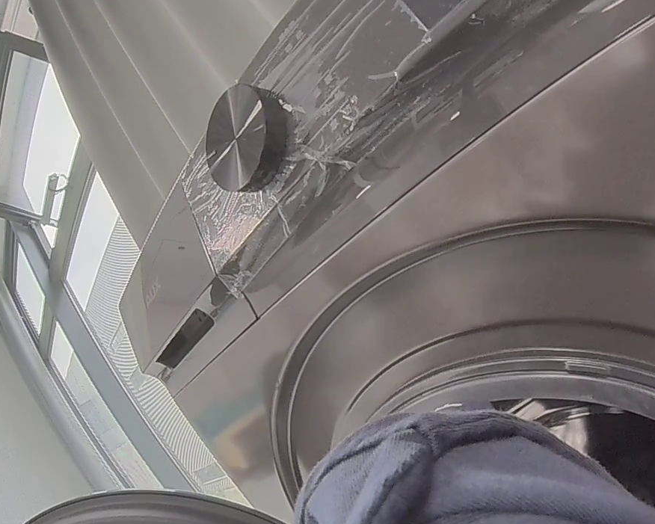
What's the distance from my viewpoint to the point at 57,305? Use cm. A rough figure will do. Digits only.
245
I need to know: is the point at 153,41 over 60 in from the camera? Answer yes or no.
No.
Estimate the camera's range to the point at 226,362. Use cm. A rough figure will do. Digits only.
30
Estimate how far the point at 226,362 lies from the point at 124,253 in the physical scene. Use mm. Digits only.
1917
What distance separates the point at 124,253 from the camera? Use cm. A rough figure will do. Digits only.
195
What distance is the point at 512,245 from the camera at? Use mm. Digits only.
161
